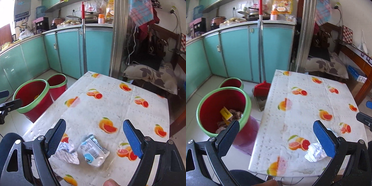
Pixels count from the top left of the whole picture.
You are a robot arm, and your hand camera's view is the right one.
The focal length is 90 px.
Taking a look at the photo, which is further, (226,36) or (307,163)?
(226,36)

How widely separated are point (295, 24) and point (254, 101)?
0.866 meters

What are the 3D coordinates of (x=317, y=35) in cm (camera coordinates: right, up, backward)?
(52.0, 76.5, -91.6)

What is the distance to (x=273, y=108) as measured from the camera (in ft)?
1.149

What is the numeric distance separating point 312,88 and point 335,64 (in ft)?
1.703

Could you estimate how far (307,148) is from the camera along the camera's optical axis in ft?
0.792

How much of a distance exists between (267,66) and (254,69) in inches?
7.06

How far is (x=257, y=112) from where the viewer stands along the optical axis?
84.2 centimetres

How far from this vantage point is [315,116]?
13.26 inches

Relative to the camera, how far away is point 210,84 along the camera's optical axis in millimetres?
1050

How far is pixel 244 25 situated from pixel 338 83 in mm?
974

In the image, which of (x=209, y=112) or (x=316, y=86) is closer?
(x=209, y=112)

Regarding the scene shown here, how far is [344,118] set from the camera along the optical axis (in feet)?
1.083

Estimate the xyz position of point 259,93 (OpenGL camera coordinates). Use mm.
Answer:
(-199, -6, -897)

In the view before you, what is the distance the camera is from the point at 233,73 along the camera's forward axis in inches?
42.38

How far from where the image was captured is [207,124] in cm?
27.9

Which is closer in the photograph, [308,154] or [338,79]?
[308,154]

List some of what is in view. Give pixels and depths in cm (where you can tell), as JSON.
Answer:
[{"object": "silver wrapper", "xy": [314, 152], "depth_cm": 18.7}, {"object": "fruit-print cloth", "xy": [306, 103], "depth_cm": 38.3}, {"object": "wooden bench", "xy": [363, 66]}, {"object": "yellow box", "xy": [226, 114], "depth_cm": 37.3}, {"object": "smaller red bin", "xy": [231, 83], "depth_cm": 80.9}, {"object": "cushioned seat", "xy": [327, 66], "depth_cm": 70.9}]
